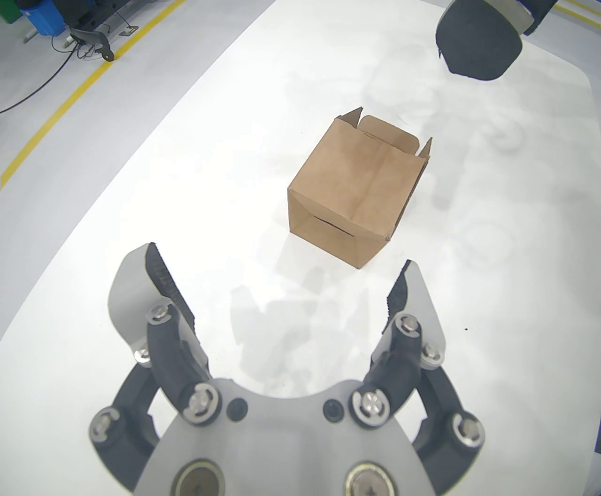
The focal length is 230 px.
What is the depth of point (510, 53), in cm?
13.1
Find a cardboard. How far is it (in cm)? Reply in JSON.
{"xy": [349, 195], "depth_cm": 15.9}
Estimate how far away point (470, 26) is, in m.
0.13
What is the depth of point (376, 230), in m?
0.15
